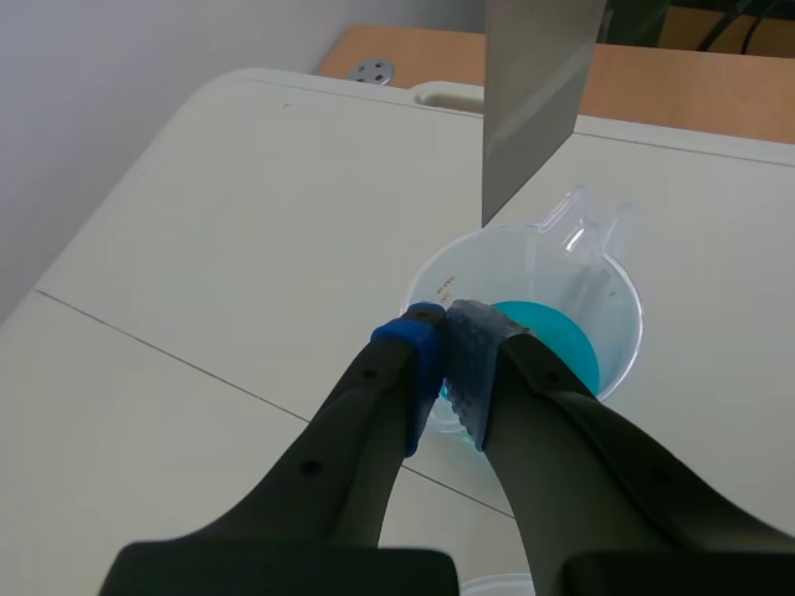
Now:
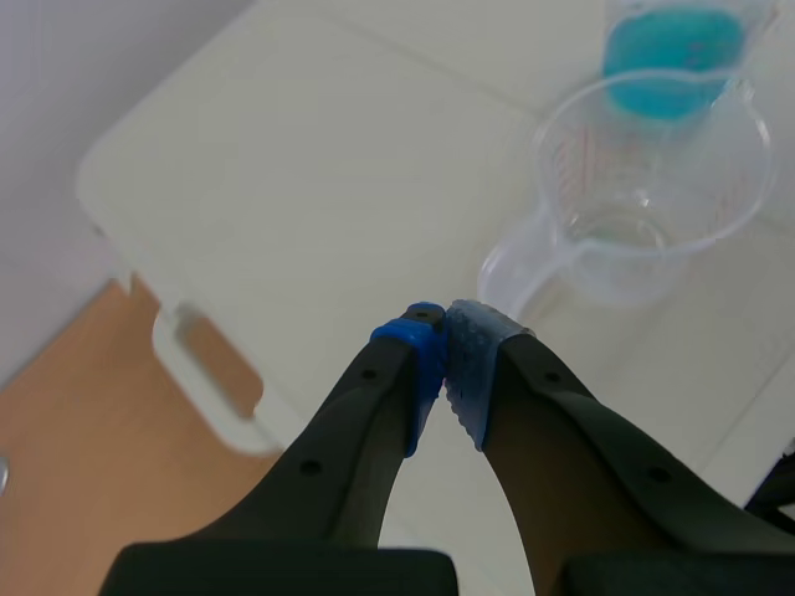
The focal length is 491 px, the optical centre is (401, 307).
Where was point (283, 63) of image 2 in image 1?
[62, 423]
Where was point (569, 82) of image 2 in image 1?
hidden
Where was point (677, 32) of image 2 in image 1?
hidden
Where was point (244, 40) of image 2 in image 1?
[9, 389]
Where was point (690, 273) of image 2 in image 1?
out of view
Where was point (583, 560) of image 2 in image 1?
on the gripper
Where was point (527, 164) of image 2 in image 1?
hidden
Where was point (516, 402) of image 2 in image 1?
on the gripper
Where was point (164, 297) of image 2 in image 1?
out of view
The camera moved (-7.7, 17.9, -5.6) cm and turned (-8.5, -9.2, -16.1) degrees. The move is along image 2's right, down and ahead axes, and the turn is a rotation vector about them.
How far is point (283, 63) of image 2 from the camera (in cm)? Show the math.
Same point in image 1: (62, 423)
Lens distortion: small
Corrected for the turn = (62, 423) rotated by (8.5, 9.2, 16.1) degrees = (163, 264)
Shift in y = 264 - 63 = 201 px
Pixels from centre = 264 - 307 = -43 px
Depth = (focal length · move down - pixels from centre · move ahead) / shift = (491 · 17.9 - (-43) · (-5.6)) / 201 = (8788.9 - 240.8) / 201 = 8548.1 / 201 = 42.5 cm
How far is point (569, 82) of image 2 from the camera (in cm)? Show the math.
Same point in image 1: hidden, so can't triangulate
Depth by eye ≈ 33.3 cm
